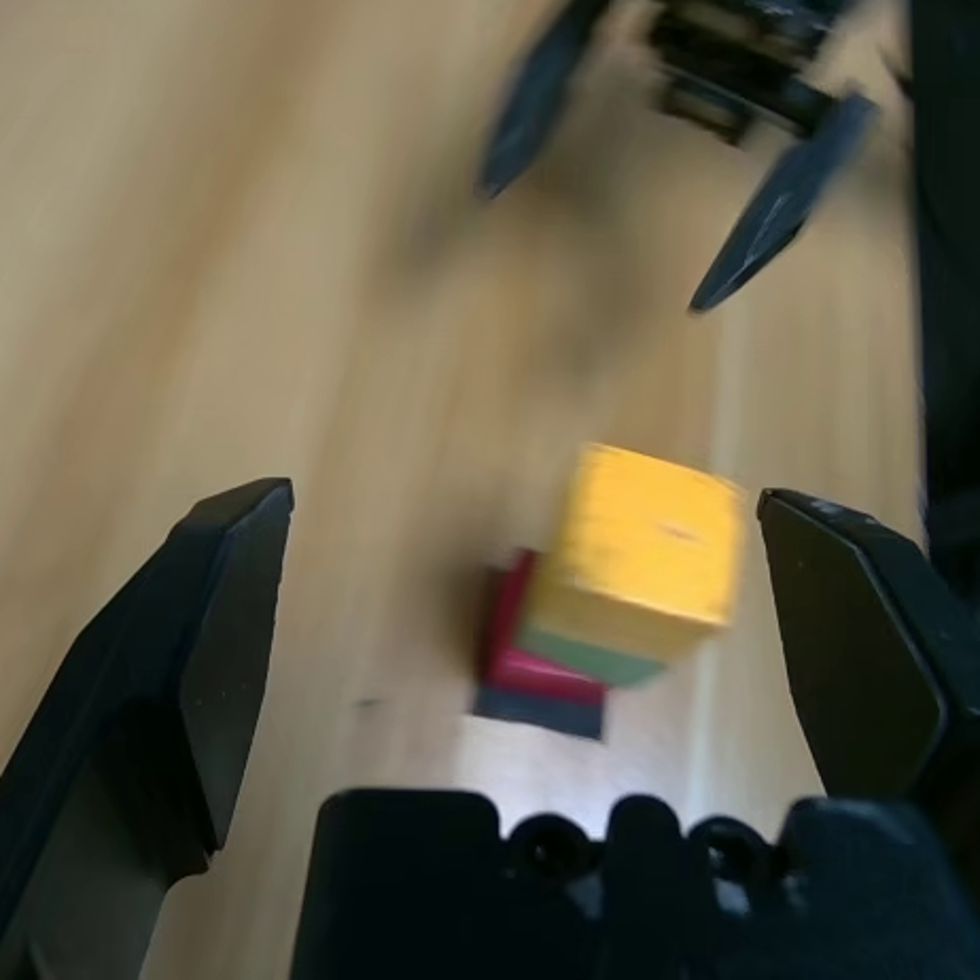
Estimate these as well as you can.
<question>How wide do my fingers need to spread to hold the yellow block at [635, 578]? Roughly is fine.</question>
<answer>0.04m</answer>
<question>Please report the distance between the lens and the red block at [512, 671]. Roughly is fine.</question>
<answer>0.28m</answer>
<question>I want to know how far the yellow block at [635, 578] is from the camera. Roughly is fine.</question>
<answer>0.20m</answer>
